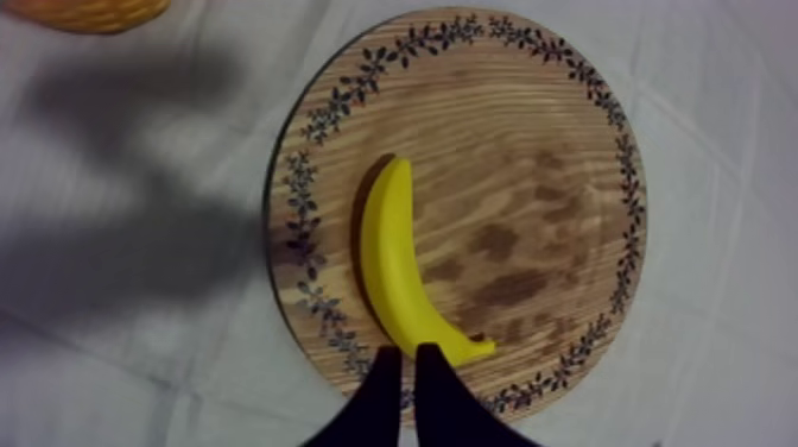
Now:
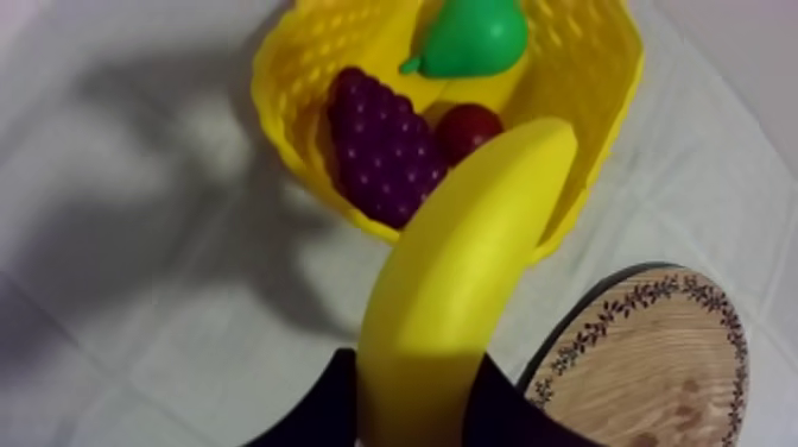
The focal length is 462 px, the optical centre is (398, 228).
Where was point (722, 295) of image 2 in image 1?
[560, 41]
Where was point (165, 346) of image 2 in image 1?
out of view
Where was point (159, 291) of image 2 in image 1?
out of view
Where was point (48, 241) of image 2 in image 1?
out of view
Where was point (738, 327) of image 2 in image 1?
[600, 84]
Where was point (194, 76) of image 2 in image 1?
out of view
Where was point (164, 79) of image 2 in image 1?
out of view
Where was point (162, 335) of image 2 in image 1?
out of view
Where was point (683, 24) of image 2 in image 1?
out of view
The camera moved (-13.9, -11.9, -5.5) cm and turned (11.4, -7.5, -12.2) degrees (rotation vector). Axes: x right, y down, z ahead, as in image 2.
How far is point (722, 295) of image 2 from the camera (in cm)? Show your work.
Same point in image 1: (560, 41)
Lens distortion: too large to triangulate
Depth by eye ≈ 39.5 cm
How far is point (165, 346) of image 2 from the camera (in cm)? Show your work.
Same point in image 1: out of view, so can't triangulate
Depth by eye ≈ 29.1 cm
